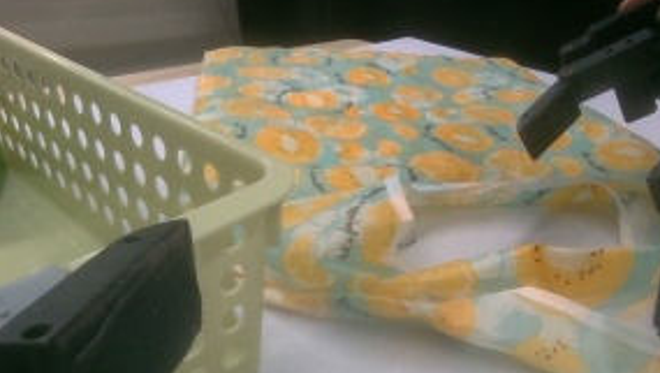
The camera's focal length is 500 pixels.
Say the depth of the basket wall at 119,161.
214 millimetres
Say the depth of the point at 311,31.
1669 millimetres
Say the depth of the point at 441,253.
255 millimetres
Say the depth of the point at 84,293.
68 millimetres
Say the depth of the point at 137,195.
208 millimetres
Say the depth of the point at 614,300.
197 millimetres
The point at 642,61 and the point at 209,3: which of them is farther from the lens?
The point at 209,3
